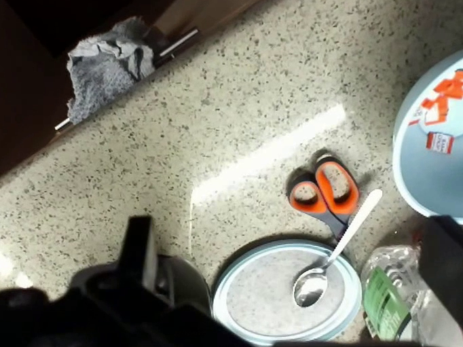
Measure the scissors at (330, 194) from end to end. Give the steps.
Physical size ≈ 7.6 cm
Edge pixels: (300, 173), (354, 211)
Apparent size = √((354 - 300)² + (211 - 173)²) = 66 px
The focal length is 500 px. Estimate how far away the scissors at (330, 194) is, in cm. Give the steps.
Depth = focal length · physical size / apparent size = 500 · 7.6 / 66 = 57.6 cm
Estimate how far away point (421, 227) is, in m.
0.592
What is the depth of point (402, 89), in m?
0.499
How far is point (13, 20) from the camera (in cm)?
114.7
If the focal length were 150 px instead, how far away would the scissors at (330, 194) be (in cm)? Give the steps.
Depth = focal length · physical size / apparent size = 150 · 7.6 / 66 = 17.3 cm
